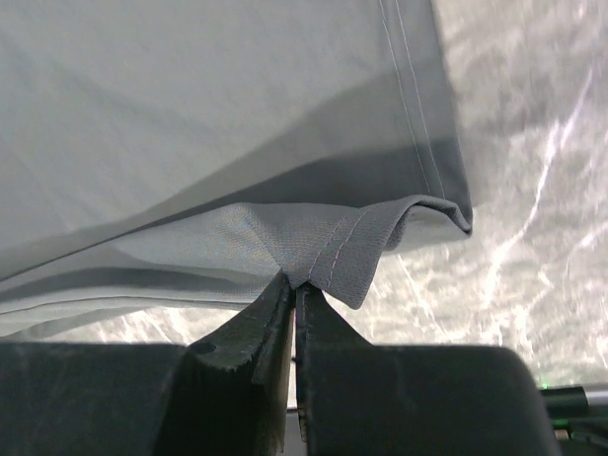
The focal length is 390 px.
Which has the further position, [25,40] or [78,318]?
[78,318]

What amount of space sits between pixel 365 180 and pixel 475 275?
0.278 ft

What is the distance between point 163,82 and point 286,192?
0.283 ft

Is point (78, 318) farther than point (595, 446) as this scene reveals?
Yes

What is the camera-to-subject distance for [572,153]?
0.172m

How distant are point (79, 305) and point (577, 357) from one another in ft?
1.139

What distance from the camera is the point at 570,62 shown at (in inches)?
6.08

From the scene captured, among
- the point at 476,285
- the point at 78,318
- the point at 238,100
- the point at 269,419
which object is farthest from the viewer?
the point at 78,318

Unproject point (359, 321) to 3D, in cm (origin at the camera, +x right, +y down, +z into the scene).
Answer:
(3.7, 6.2, 25.7)

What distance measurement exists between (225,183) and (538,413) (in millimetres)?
208

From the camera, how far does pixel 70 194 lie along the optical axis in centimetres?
25.9

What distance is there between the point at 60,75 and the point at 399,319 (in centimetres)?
24.4

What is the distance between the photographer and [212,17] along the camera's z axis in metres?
0.178

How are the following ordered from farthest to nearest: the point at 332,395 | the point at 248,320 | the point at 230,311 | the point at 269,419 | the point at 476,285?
the point at 230,311
the point at 476,285
the point at 248,320
the point at 269,419
the point at 332,395

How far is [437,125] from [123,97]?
165 millimetres

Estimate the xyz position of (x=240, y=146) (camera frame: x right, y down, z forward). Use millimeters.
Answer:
(-34, -44, 210)

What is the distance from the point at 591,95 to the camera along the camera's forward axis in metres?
0.159

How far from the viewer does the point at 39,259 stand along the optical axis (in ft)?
0.994

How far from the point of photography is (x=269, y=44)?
7.04 inches

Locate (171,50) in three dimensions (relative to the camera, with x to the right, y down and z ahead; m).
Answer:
(-0.066, -0.088, 0.191)

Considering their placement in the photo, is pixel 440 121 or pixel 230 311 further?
pixel 230 311

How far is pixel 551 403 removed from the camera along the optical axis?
0.253 meters

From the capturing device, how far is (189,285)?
261 millimetres
